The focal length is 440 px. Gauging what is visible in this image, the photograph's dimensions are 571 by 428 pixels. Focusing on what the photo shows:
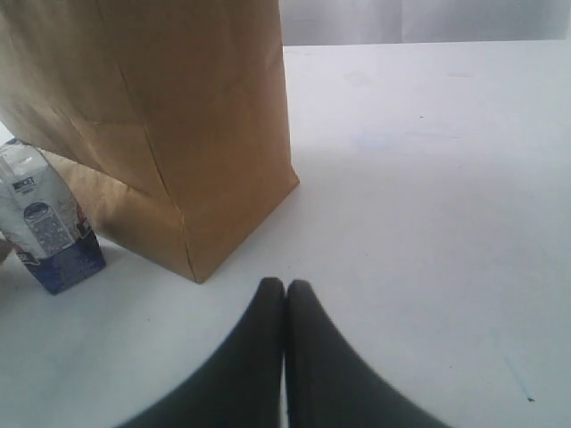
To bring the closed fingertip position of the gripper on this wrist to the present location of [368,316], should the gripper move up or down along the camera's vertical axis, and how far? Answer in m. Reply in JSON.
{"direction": "down", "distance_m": 0.051}

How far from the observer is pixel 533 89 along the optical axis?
506mm

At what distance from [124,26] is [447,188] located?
294 mm

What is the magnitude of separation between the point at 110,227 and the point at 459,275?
0.279m

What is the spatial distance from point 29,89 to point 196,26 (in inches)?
5.40

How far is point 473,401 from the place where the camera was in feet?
0.812

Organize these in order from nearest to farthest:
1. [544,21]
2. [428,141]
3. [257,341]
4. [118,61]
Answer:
[257,341]
[118,61]
[428,141]
[544,21]

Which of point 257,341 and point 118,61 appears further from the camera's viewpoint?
point 118,61

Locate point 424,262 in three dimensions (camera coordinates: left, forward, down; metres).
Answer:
(-0.104, 0.330, 0.051)

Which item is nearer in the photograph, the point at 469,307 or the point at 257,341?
the point at 257,341

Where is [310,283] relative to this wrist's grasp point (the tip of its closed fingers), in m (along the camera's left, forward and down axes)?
(-0.020, 0.208, 0.035)

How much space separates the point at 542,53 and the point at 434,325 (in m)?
0.460

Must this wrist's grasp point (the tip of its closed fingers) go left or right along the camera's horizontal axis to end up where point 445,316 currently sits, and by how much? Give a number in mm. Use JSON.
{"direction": "right", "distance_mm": 107}

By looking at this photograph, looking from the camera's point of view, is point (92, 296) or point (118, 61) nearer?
point (118, 61)

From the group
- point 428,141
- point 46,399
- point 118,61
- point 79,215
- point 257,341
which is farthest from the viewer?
point 428,141

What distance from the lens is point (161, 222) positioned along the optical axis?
0.319m

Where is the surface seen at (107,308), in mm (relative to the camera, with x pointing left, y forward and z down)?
(134, 336, 87)

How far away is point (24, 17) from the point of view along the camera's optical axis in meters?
0.239

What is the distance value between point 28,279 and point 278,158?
23.4 centimetres

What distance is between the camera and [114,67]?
0.230 metres

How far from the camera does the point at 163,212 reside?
31.1 cm

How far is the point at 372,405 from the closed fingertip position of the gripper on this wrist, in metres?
0.057

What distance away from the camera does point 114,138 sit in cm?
27.7

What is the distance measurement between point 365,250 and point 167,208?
0.509 ft

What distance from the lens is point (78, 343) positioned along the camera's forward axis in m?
0.314

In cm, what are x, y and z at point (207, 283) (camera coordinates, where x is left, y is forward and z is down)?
(6.0, 34.2, 6.9)

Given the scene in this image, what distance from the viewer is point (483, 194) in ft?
1.250
